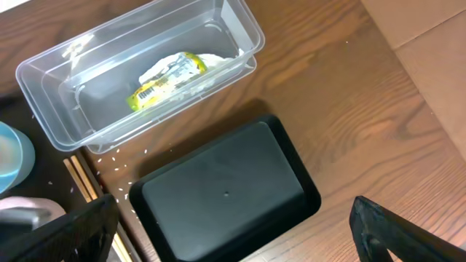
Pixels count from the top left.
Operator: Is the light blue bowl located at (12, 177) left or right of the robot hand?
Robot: left
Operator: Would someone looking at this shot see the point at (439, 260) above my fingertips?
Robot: no
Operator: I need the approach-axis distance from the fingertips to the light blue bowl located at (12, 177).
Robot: ~0.207 meters
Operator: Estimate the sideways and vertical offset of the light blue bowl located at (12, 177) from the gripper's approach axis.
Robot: left 0.320 meters / down 0.134 meters
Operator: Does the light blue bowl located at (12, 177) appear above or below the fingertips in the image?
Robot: above
